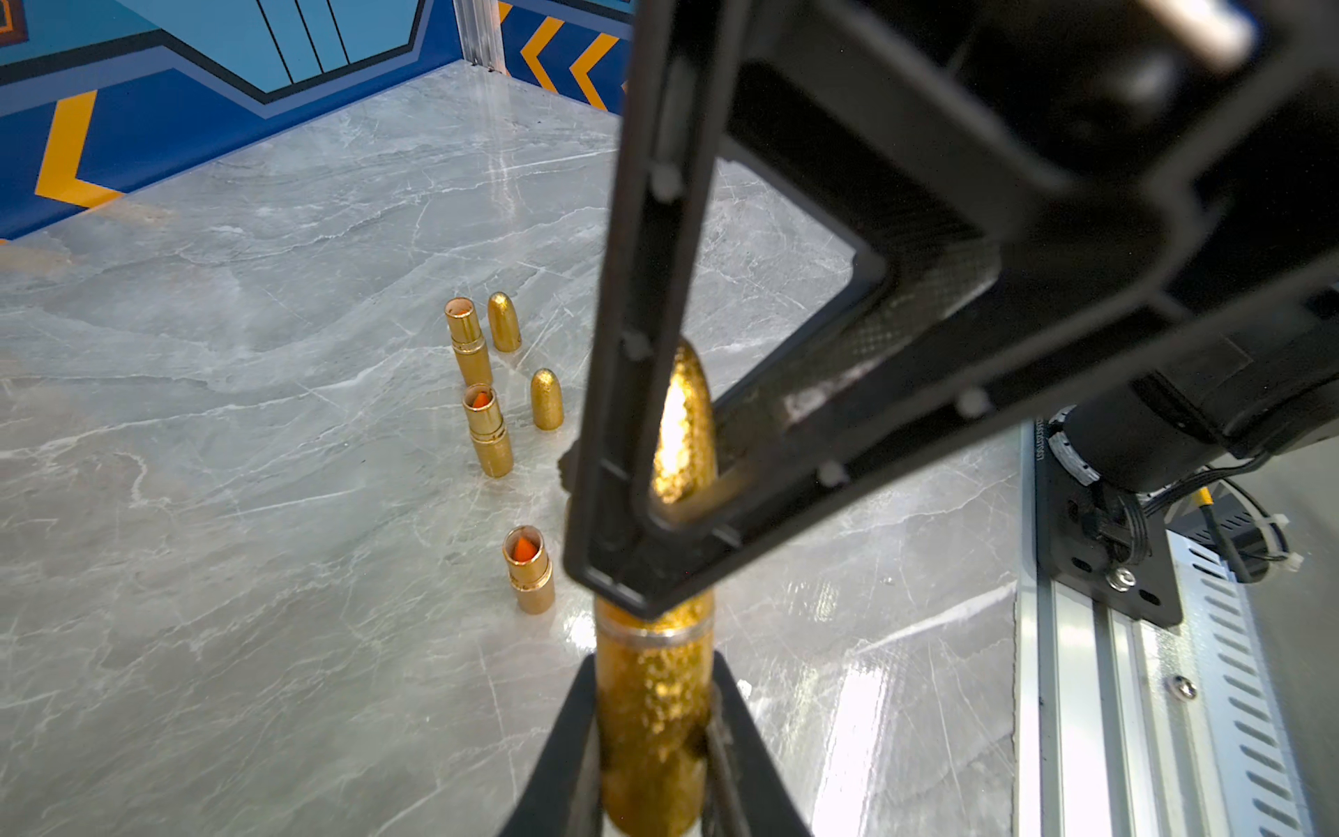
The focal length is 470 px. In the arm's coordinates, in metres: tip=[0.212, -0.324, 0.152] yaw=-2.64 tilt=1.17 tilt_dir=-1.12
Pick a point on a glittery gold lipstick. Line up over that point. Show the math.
Glittery gold lipstick: pixel (652, 718)
Going straight down, the gripper lands at: (655, 674)
Offset right in the image ~ -0.004 m
Offset up in the image ~ -0.011 m
Image right, in the arm's axes = (cos(yaw), sin(yaw)) = (cos(-2.64), sin(-2.64)) = (-0.877, -0.481)
Image up, in the arm's axes = (-sin(yaw), cos(yaw)) = (0.481, -0.877)
Move = offset right * image right + offset up * image up = -0.004 * (-0.877, -0.481) + (-0.011) * (0.481, -0.877) = (-0.002, 0.012) m
Goal = tip + move = (0.212, -0.324) + (-0.002, 0.012) = (0.210, -0.312) m
Distance to move = sqrt((-0.002)**2 + 0.012**2) = 0.012 m
Lined up already (within 0.02 m)? 0.012 < 0.02, so yes
